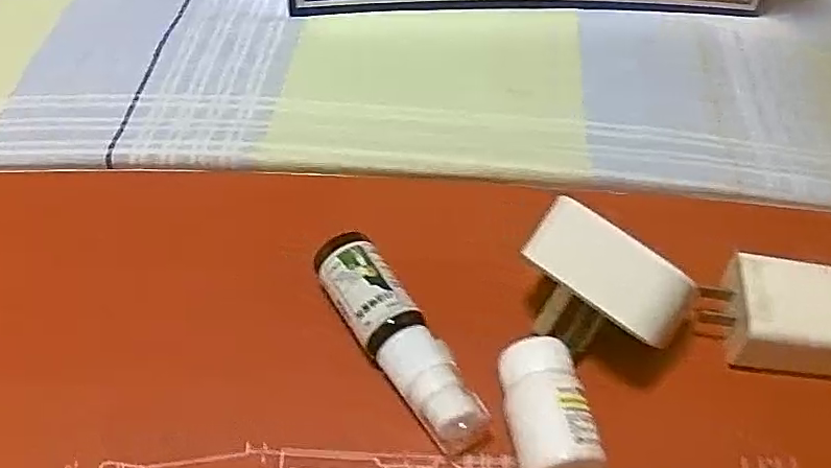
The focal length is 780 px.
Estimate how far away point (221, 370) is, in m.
0.274
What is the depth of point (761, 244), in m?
0.326
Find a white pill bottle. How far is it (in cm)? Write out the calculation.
Position in the image: (551, 415)
Edge pixels: (506, 426), (587, 403)
Size in pixels = sqrt((587 - 506)**2 + (426 - 403)**2) = 84 px
Actual size ~ 2.7 cm
Depth = focal length * actual size / size in pixels = 780 * 2.7 / 84 = 25.1 cm
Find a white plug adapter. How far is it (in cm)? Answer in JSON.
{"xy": [606, 280], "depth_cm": 25.6}
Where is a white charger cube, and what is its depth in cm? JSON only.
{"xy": [792, 310], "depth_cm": 27.6}
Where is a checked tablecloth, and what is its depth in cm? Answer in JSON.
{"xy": [371, 91], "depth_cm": 35.8}
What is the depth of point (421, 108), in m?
0.354
